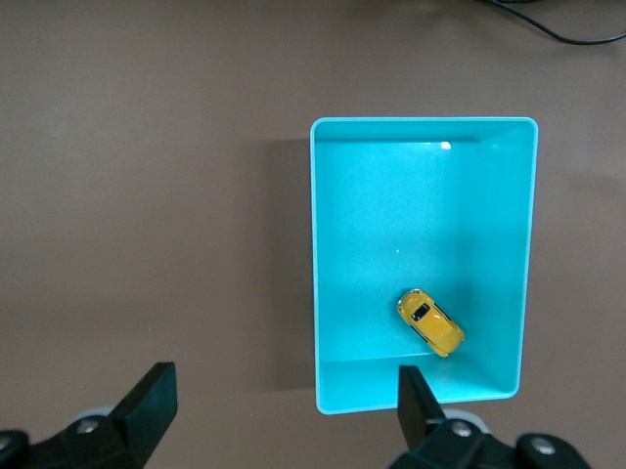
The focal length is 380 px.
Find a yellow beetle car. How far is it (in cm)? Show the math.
Position in the image: (418, 308)
Edge pixels: (404, 294), (455, 348)
Size in the image = √((455 − 404)² + (348 − 294)²) = 74 px
Actual size ≈ 10.0 cm
Distance = focal length × actual size ÷ size in the image = 380 × 10.0 ÷ 74 = 51.4 cm
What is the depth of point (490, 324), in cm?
47.6
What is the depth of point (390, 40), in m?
0.462
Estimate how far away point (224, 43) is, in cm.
44.2
